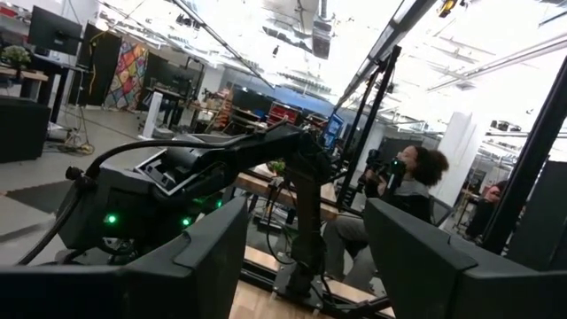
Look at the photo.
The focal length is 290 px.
The surface at [59, 41] — depth? Give it in mm.
Answer:
Approximately 3488 mm
The surface at [17, 56] and the surface at [258, 66]: which one is nearer to the camera?
Answer:
The surface at [17, 56]
the surface at [544, 140] or the surface at [396, 218] nearer to camera
Answer:
The surface at [396, 218]
What depth would a depth sensor at the camera report for the surface at [376, 224]? Give it in mm.
Answer:
Approximately 95 mm
What's the distance between the surface at [369, 214] and the surface at [544, 140]? Give it in mm.
Answer:
Approximately 705 mm
If I'm looking through this camera, how far away is the surface at [369, 214]? Give it in mm.
Answer:
Approximately 101 mm
